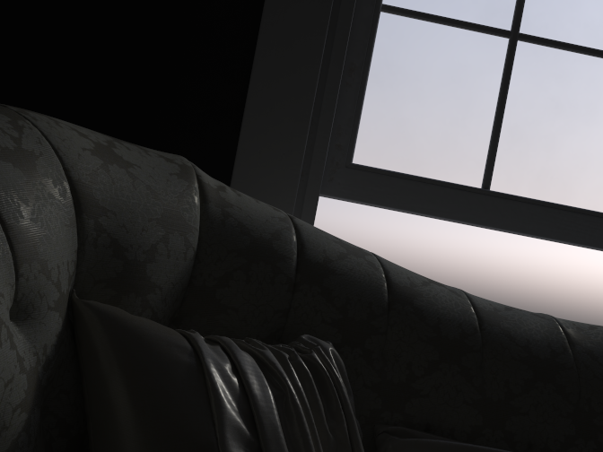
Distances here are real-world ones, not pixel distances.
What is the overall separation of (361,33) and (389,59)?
0.11 meters

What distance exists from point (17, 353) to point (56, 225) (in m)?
0.22

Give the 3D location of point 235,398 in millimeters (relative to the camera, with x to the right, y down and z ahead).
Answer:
(-100, 261, 1187)

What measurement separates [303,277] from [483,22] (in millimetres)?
1131

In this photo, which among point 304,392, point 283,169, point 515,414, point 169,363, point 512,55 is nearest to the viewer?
point 169,363

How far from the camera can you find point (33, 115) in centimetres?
132

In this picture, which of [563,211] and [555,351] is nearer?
[555,351]

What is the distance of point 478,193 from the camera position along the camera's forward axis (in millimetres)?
2252

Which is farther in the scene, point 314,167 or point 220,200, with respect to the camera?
point 314,167

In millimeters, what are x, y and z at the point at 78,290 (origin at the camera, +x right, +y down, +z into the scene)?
(-353, 102, 1260)

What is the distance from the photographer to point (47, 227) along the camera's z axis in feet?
3.74

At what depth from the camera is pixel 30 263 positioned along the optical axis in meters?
1.08

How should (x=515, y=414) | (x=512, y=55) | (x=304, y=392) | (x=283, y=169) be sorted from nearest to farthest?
(x=304, y=392)
(x=515, y=414)
(x=283, y=169)
(x=512, y=55)

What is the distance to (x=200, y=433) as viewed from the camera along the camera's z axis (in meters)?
1.11

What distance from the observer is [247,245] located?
1.53 m

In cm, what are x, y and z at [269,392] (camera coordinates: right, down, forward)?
(-5, 26, 123)

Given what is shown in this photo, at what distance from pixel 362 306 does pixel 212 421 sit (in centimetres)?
53

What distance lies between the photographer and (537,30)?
2.32m

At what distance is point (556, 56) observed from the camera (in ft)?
7.59

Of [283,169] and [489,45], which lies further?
[489,45]

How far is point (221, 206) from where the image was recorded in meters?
1.55

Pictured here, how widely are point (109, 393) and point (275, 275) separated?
475 mm

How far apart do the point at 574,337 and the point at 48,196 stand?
113cm
